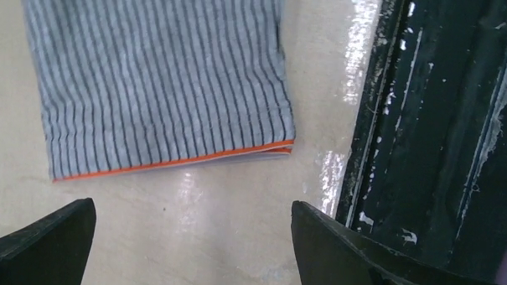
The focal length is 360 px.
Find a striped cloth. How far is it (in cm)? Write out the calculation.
Pixel: (152, 18)
Edge pixels: (34, 63), (278, 44)
Size in pixels = √((278 − 34)² + (63 − 44)²) = 245 px
Real size ≈ 15.8 cm
Distance = focal length × real size / size in pixels = 360 × 15.8 / 245 = 23.2 cm
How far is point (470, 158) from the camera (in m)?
0.221
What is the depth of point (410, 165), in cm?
22.6
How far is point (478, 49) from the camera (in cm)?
21.2
